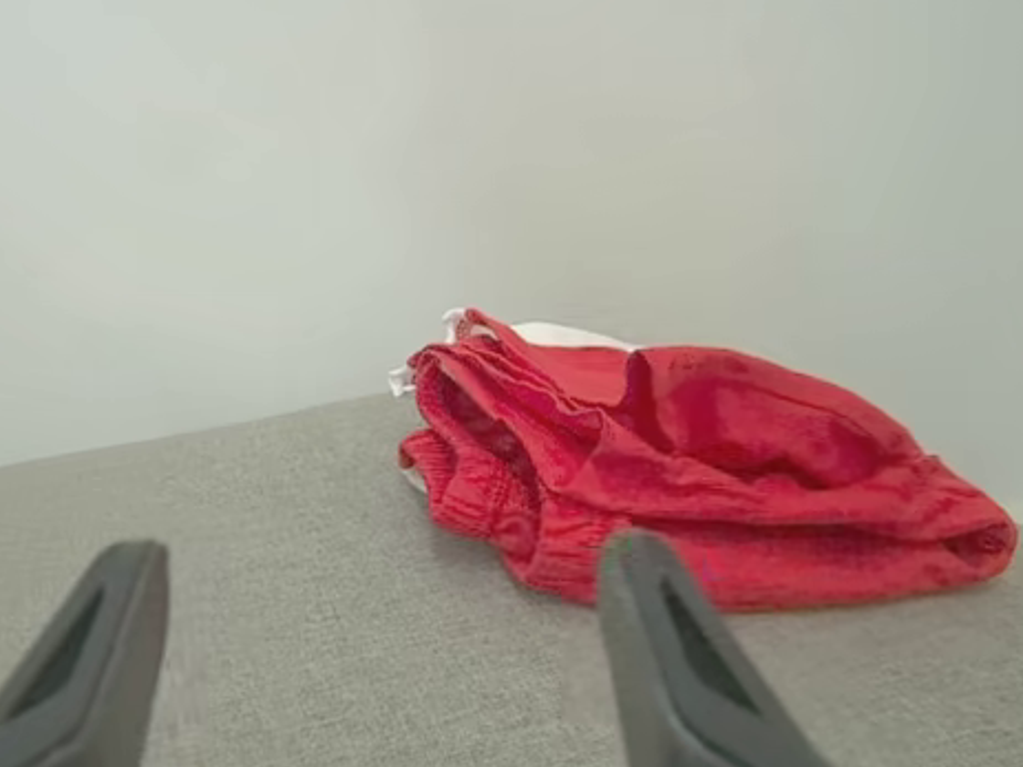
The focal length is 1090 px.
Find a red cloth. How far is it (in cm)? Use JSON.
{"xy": [690, 443], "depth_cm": 31.8}
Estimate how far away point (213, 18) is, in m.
0.546
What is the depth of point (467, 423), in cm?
37.5
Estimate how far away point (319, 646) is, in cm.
31.2
